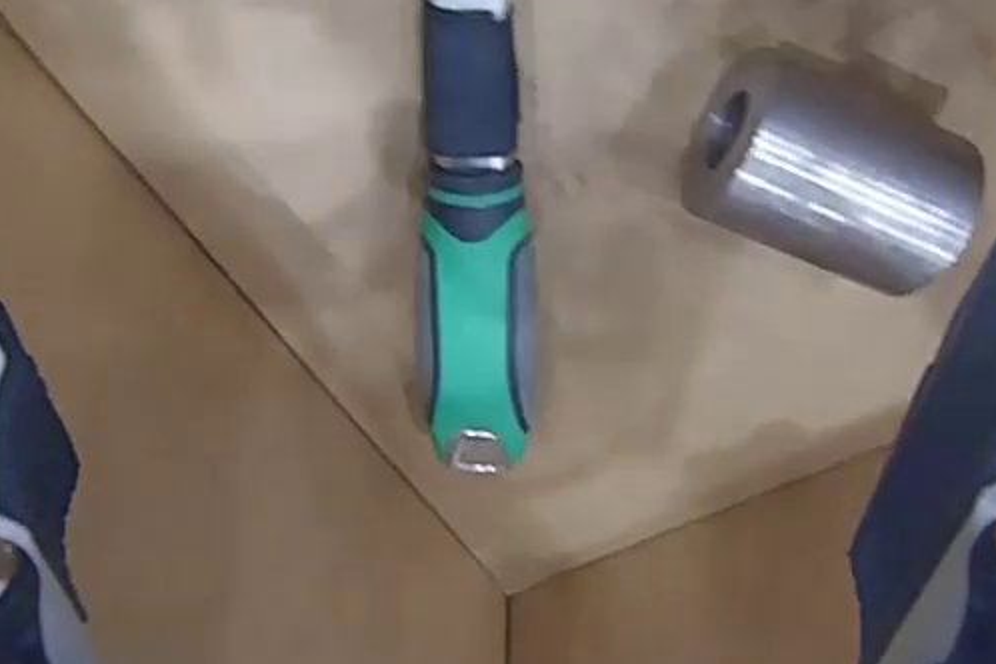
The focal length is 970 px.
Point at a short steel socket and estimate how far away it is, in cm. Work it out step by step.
Location: (833, 171)
Edge pixels: (801, 259), (877, 85)
Apparent size = √((877 - 801)² + (259 - 85)²) = 190 px
Physical size ≈ 4.0 cm
Depth = focal length × physical size / apparent size = 970 × 4.0 / 190 = 20.4 cm
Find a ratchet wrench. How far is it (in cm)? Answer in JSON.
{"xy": [471, 35], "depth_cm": 20.4}
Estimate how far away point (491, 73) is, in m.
0.209
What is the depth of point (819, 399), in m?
0.270
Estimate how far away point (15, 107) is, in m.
0.214
